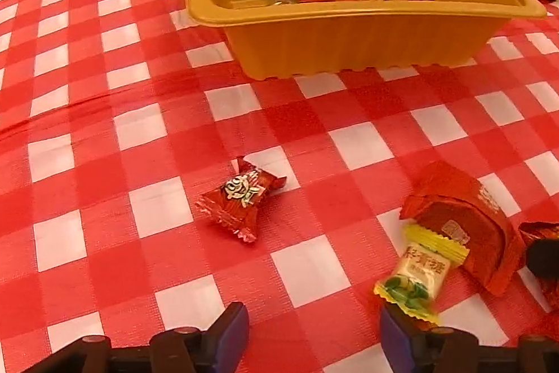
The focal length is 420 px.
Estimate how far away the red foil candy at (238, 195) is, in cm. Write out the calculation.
Real size ≈ 3.1 cm
Endpoints: (223, 226), (254, 166)
Size in the image = √((254 − 223)² + (226 − 166)²) = 68 px
Depth = focal length × real size / size in the image = 420 × 3.1 / 68 = 19.1 cm
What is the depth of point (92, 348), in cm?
8.6
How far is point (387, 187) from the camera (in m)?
0.215
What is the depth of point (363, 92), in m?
0.251
